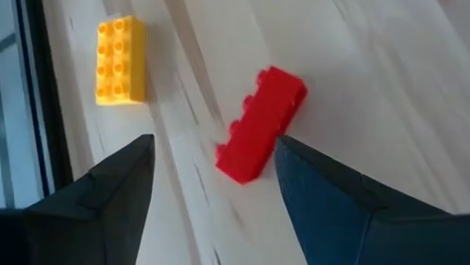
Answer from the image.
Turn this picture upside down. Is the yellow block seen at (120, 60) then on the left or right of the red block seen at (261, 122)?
Right

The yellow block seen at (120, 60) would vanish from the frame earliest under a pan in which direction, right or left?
Right

